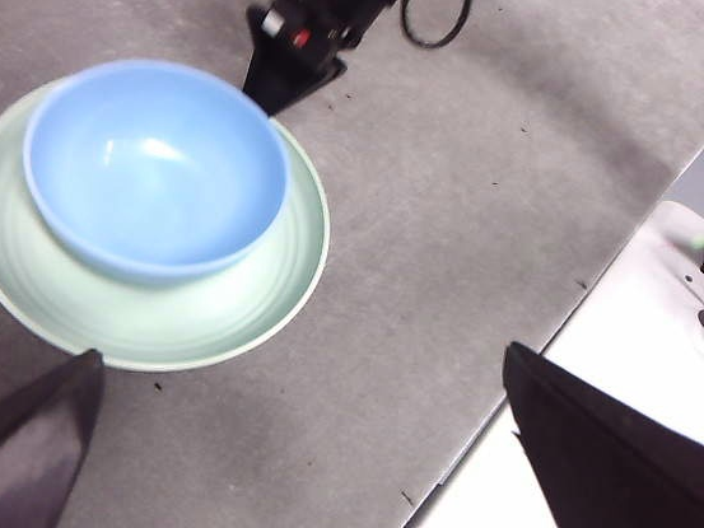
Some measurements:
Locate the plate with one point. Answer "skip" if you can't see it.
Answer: (209, 313)
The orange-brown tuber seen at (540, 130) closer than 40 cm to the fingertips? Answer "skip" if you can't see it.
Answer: skip
